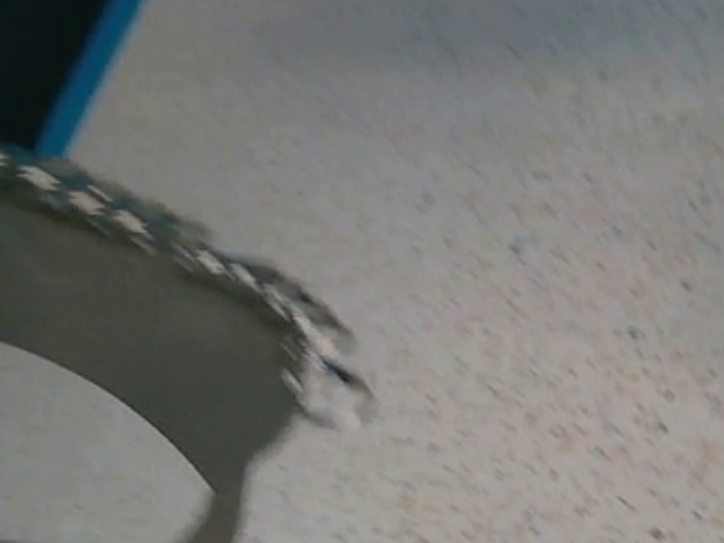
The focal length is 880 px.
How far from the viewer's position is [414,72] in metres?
0.467

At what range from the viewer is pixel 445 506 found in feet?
1.135

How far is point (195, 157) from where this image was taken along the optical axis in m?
0.579

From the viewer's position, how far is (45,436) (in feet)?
1.848

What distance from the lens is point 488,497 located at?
0.335 meters

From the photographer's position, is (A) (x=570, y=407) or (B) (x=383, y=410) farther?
(B) (x=383, y=410)

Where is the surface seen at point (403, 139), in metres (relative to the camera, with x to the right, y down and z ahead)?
(0.022, -0.068, 0.452)

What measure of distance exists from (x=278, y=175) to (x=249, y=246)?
4.5 cm

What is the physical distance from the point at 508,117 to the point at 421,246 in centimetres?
7.4

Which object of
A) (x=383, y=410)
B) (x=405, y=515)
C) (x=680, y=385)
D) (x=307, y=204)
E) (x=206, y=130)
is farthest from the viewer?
(x=206, y=130)

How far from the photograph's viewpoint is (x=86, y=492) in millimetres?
510

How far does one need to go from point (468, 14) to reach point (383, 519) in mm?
261

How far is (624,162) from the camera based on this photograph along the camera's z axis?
35.4cm

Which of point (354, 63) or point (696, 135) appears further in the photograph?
point (354, 63)

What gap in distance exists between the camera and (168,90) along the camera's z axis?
639 mm

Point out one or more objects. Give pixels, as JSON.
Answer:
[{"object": "keyring", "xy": [65, 316]}]

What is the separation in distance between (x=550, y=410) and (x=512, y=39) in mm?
194

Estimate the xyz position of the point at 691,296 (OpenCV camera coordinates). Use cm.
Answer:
(12.1, 0.9, 31.1)
